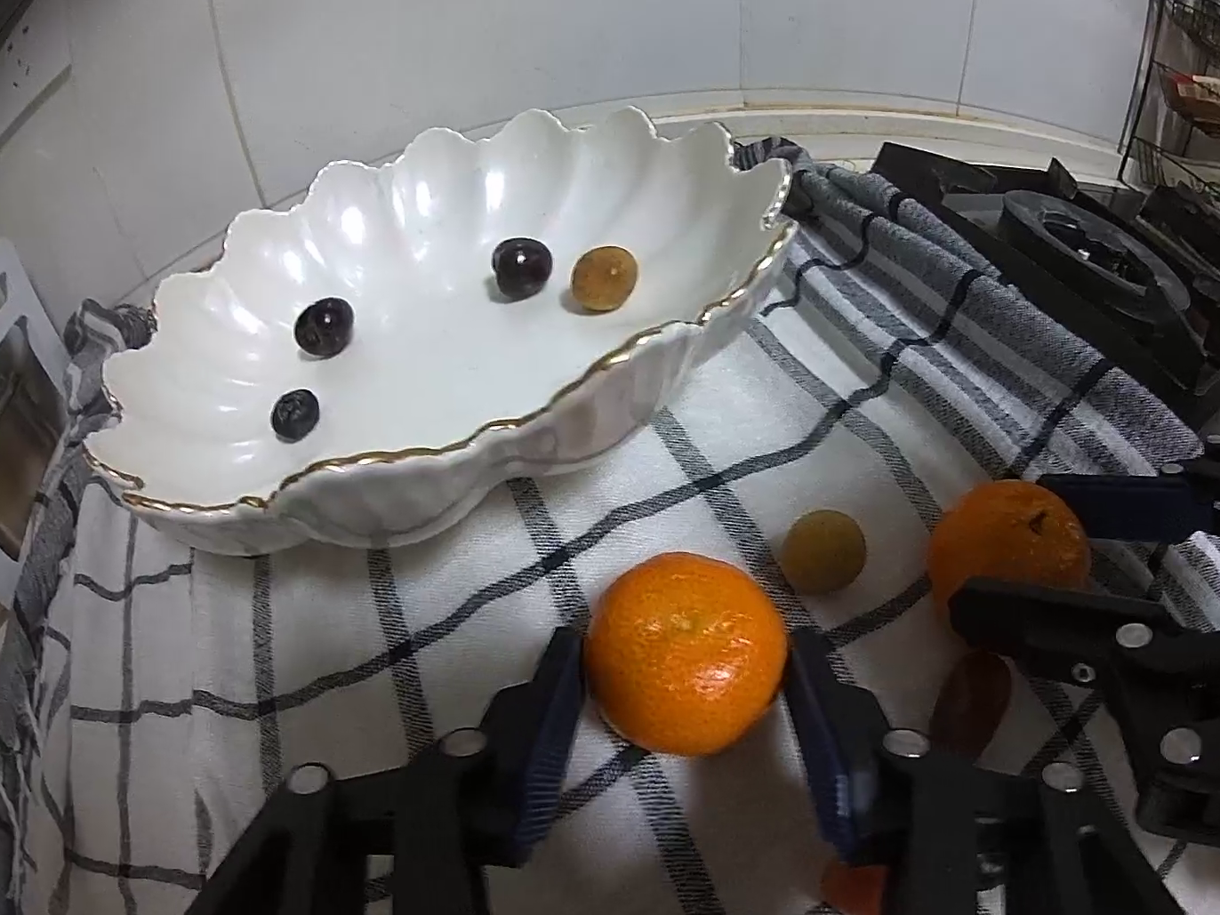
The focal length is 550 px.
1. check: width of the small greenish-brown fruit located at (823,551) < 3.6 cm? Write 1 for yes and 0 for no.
1
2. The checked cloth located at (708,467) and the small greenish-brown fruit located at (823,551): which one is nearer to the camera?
the small greenish-brown fruit
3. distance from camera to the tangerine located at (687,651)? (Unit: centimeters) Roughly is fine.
around 10 cm
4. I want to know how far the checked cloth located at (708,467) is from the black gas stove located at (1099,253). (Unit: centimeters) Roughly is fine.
around 24 cm
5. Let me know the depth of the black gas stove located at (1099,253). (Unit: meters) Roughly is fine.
around 0.20 m
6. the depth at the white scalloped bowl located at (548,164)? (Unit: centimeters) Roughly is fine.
around 26 cm
